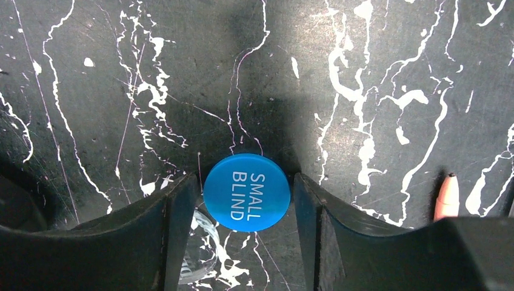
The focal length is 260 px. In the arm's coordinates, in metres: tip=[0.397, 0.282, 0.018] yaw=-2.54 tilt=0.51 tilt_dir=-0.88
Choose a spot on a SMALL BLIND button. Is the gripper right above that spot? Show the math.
SMALL BLIND button: at (246, 192)
Where the gripper would land: (243, 179)
Offset right in the picture: about 0.002 m
Offset up in the picture: about -0.004 m
Picture right, in the arm's axes = (cos(yaw), sin(yaw)) = (cos(-2.54), sin(-2.54)) = (-0.824, -0.566)
Picture up, in the arm's axes = (-sin(yaw), cos(yaw)) = (0.566, -0.824)
Move = offset right * picture right + offset up * picture up = 0.002 * (-0.824, -0.566) + (-0.004) * (0.566, -0.824) = (-0.004, 0.002) m
Target = tip + move = (0.397, 0.282) + (-0.004, 0.002) = (0.393, 0.284) m
Distance to move = sqrt((-0.004)^2 + 0.002^2) = 0.004 m
Lined up (within 0.02 m)? 0.004 < 0.02, so yes
